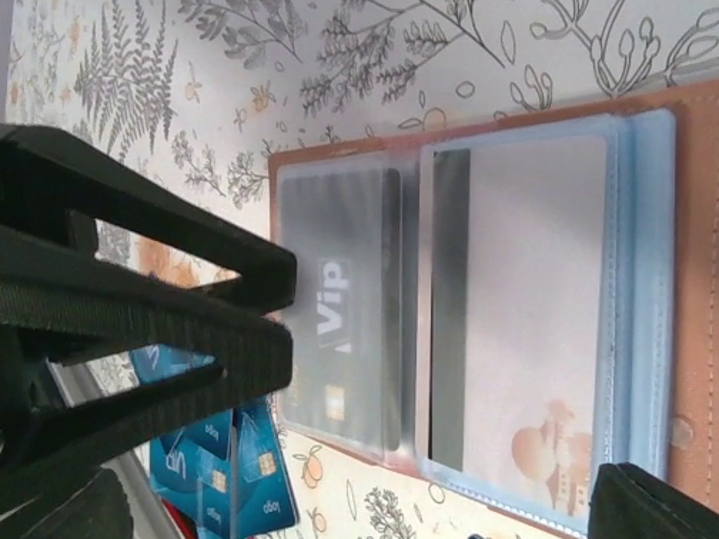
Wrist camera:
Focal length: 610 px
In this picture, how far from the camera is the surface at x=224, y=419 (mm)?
about 271 millimeters
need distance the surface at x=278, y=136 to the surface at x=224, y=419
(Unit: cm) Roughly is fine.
about 13 centimeters
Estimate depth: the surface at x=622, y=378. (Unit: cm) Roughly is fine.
about 13 centimeters
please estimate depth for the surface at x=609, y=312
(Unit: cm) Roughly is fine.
about 14 centimeters
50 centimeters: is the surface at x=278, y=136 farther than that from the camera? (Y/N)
N
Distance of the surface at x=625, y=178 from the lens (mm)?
about 131 millimeters
